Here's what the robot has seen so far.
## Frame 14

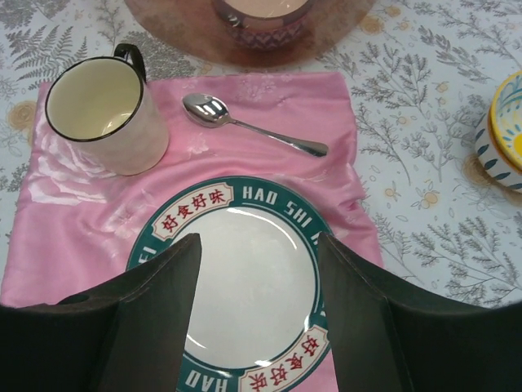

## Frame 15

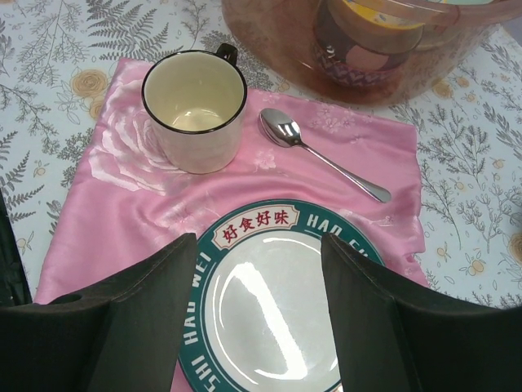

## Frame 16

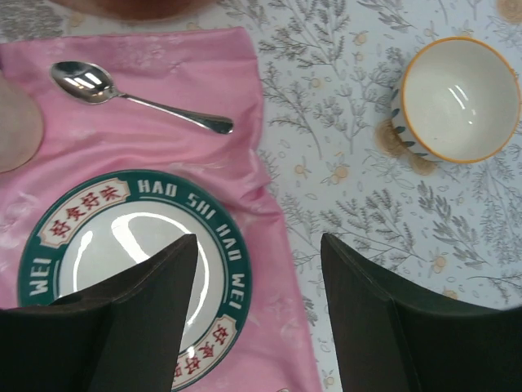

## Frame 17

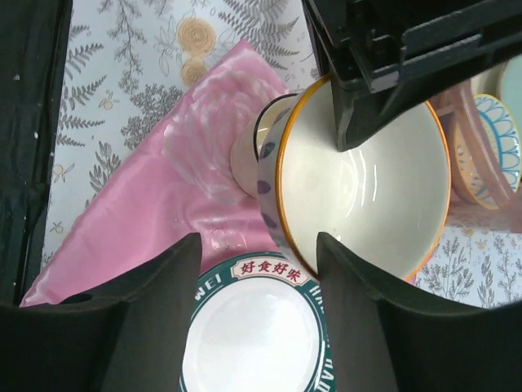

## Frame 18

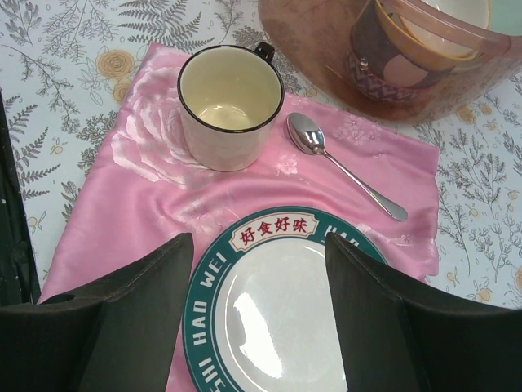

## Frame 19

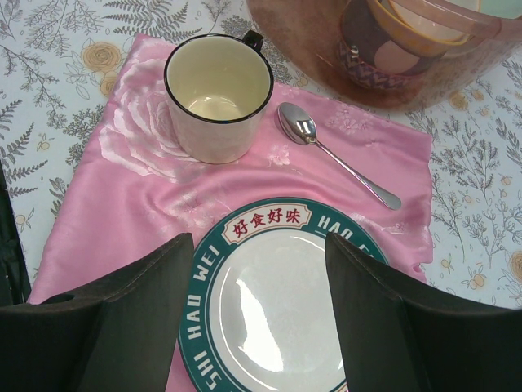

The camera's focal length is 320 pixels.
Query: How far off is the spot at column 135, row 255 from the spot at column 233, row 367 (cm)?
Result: 12.3 cm or so.
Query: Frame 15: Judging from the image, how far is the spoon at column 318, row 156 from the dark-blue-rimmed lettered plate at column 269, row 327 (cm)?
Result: The distance is about 18.7 cm.
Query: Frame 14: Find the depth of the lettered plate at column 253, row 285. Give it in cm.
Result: Maybe 29.9 cm.
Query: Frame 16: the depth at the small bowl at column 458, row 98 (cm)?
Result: 30.9 cm from the camera.
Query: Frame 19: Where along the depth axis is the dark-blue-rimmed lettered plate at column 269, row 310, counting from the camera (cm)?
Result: 28.4 cm.
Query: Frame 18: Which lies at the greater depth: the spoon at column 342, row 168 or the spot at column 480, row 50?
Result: The spoon at column 342, row 168.
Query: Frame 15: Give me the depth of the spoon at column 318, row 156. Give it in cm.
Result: Approximately 35.8 cm.
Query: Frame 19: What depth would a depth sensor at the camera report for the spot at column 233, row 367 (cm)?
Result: Its depth is about 26.1 cm.
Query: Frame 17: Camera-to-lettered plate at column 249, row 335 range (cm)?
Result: Approximately 32.2 cm.
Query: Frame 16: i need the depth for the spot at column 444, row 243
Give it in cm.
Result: Maybe 32.8 cm.
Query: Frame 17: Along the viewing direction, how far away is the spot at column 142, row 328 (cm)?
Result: The camera is 7.5 cm from the spot at column 142, row 328.
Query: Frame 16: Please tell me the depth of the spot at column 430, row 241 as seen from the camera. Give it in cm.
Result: It's about 32.6 cm away.
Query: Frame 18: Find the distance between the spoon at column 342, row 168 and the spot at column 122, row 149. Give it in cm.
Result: Close to 22.7 cm.
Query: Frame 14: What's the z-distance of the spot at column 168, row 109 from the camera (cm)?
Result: Looks like 36.4 cm.
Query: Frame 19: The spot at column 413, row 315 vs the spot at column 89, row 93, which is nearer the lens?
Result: The spot at column 413, row 315 is the nearer one.
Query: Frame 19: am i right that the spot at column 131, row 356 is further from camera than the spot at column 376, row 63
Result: no
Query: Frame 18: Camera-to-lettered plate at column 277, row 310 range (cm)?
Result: Close to 28.8 cm.
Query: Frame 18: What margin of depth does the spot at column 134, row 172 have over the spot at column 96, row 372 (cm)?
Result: Roughly 22.5 cm farther from the camera.
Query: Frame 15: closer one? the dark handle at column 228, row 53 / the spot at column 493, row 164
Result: The closer one is the dark handle at column 228, row 53.
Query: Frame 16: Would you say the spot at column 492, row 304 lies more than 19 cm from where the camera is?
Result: yes
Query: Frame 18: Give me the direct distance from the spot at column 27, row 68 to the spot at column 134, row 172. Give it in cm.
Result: 17.4 cm
